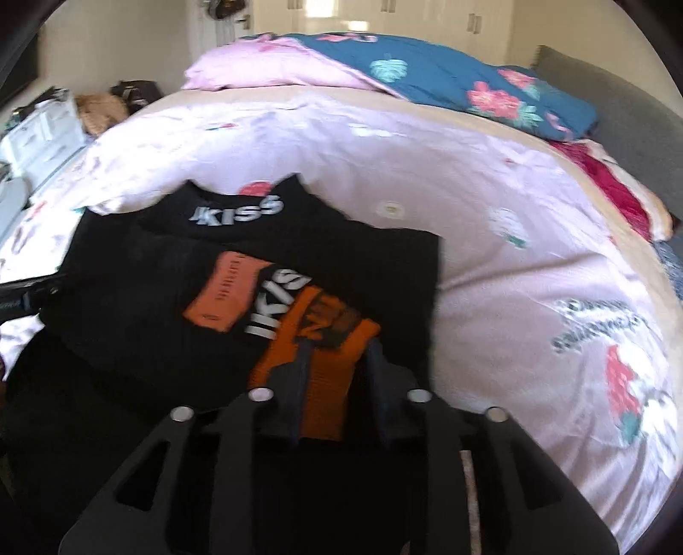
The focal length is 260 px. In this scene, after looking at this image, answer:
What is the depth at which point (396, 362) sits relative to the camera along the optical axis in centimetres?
14.4

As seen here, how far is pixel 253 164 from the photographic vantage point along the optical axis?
1.022 ft

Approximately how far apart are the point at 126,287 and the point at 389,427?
22.1 cm

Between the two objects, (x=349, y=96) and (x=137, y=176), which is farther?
(x=349, y=96)

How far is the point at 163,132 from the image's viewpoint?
396 millimetres

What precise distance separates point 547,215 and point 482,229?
163 mm

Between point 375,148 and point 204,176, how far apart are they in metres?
0.243

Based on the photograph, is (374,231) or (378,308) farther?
(374,231)

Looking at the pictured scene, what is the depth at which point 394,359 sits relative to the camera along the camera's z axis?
0.477 ft

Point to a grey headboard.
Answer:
[618, 106]

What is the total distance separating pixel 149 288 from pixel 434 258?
229mm

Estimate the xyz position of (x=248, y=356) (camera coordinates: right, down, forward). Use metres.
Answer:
(-0.052, 0.044, 0.140)

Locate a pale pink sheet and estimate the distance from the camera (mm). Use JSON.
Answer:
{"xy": [490, 222], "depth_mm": 261}

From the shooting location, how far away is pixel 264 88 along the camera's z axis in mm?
743

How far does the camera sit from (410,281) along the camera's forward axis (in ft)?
0.592

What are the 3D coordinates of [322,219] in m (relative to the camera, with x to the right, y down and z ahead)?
(-0.015, -0.053, 0.223)

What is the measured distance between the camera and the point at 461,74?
577 millimetres

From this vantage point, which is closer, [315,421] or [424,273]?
[315,421]

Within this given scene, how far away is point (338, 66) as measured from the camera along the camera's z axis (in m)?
0.697

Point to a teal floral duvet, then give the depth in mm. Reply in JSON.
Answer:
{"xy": [448, 81], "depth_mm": 601}
